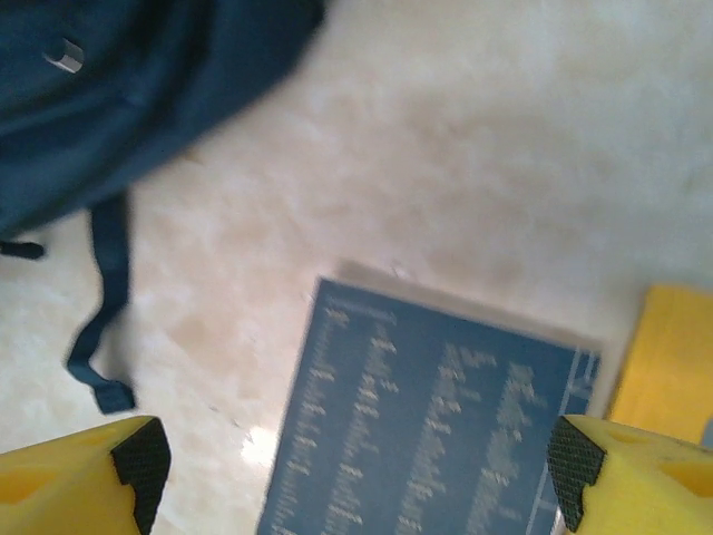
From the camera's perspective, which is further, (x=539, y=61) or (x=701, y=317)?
(x=539, y=61)

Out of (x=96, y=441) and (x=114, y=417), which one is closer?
(x=96, y=441)

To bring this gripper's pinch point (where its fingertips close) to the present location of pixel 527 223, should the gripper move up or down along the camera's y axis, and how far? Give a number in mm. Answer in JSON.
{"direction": "up", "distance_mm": 57}

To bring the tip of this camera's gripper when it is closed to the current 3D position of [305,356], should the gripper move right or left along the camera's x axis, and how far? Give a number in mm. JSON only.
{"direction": "left", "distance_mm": 26}

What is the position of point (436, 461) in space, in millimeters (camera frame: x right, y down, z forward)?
(36, 85, 197)

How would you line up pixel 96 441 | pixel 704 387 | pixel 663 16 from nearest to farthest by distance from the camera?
pixel 96 441, pixel 704 387, pixel 663 16

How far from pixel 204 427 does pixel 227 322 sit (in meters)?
0.062

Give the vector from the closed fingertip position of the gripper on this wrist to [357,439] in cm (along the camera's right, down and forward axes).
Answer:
(0.0, 4.4, 11.4)

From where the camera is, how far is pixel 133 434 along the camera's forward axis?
0.081 metres

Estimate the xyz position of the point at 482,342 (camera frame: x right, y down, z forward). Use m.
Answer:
(0.055, 0.031, 0.192)

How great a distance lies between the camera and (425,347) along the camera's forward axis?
200 millimetres

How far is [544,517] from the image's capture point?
0.183m

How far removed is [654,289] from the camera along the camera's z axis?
0.174 metres

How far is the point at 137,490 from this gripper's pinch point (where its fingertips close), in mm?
44

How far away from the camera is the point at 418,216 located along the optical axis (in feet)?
0.705

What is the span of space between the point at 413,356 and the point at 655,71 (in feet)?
0.527

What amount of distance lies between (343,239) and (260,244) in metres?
0.049

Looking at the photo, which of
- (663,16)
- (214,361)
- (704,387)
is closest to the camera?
(704,387)

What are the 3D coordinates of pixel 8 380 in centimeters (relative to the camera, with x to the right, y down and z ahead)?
(-24.4, 7.6, 30.4)

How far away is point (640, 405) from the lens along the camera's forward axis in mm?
169

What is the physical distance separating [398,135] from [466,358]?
114mm

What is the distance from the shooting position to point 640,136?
7.29 inches

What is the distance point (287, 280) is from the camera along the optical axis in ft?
0.775

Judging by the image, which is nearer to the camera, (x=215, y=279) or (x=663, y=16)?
(x=663, y=16)

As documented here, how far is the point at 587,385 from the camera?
7.12 inches

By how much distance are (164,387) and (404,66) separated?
0.225 metres

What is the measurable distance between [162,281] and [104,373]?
0.074m
